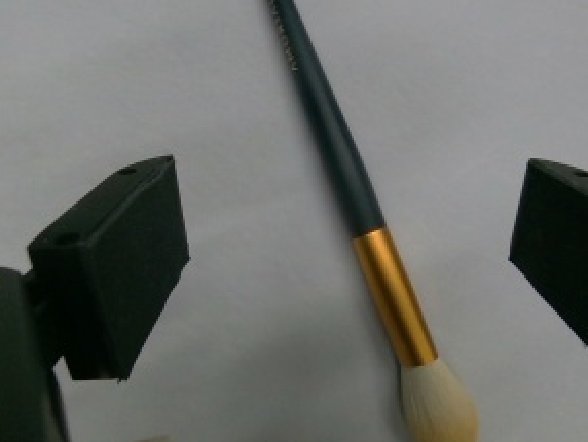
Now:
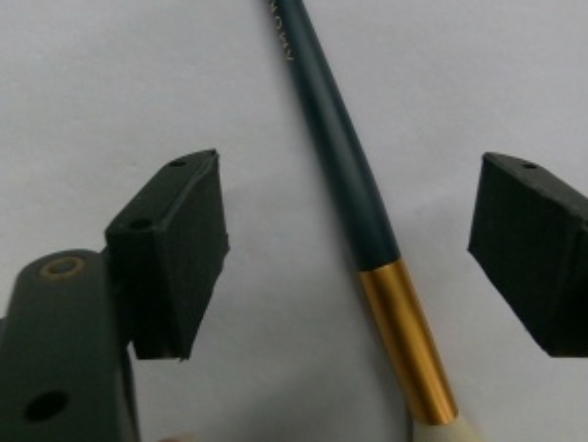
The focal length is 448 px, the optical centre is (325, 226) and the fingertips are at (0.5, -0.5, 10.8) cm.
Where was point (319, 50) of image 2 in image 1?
[317, 62]
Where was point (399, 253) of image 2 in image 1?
[385, 225]
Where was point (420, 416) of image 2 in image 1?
[406, 361]
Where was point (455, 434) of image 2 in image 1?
[436, 372]
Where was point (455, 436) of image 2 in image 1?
[436, 374]
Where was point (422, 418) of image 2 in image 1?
[408, 362]
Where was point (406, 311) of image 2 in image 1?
[392, 271]
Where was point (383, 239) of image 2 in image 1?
[372, 212]
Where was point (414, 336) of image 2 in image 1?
[399, 292]
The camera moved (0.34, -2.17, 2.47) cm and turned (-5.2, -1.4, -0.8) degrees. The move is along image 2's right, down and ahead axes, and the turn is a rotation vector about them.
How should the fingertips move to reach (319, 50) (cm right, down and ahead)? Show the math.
Same point in image 1: (317, 62)
Lens distortion: small
Corrected for the turn = (317, 62) rotated by (5.2, 1.4, 0.8) degrees = (331, 14)
Disparity in y = 14 − 50 = -36 px
Pixels from centre = 14 − 226 = -212 px
Depth = (focal length × move down − pixels from centre × move ahead) ÷ disparity = (448 × (-2.17) − (-212) × 2.47) ÷ (-36) = (-972.16 − (-523.64)) ÷ (-36) = -448.52 ÷ (-36) = 12.5 cm
Right of the camera = (x − centre x) × depth ÷ focal length = (319 − 325) × 12.5 ÷ 448 = -0.2 cm
Down from the camera = (y − centre y) × depth ÷ focal length = (50 − 226) × 12.5 ÷ 448 = -4.9 cm
Offset = (right, down, depth) − fingertips = (-0.2, -4.9, 12.5) − (0.5, -0.5, 10.8) = (-0.7, -4.4, 1.7) cm
Between the fingers? no
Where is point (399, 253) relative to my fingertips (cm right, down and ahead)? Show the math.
Same point in image 1: (385, 225)
Lens distortion: small
Corrected for the turn = (385, 225) rotated by (5.2, 1.4, 0.8) degrees = (397, 185)
Disparity in y = 185 − 253 = -68 px
Pixels from centre = 185 − 226 = -41 px
Depth = (focal length × move down − pixels from centre × move ahead) ÷ disparity = (448 × (-2.17) − (-41) × 2.47) ÷ (-68) = (-972.16 − (-101.27)) ÷ (-68) = -870.89 ÷ (-68) = 12.8 cm
Right of the camera = (x − centre x) × depth ÷ focal length = (399 − 325) × 12.8 ÷ 448 = 2.1 cm
Down from the camera = (y − centre y) × depth ÷ focal length = (253 − 226) × 12.8 ÷ 448 = 0.8 cm
Offset = (right, down, depth) − fingertips = (2.1, 0.8, 12.8) − (0.5, -0.5, 10.8) = (1.6, 1.3, 2.0) cm
Between the fingers? no
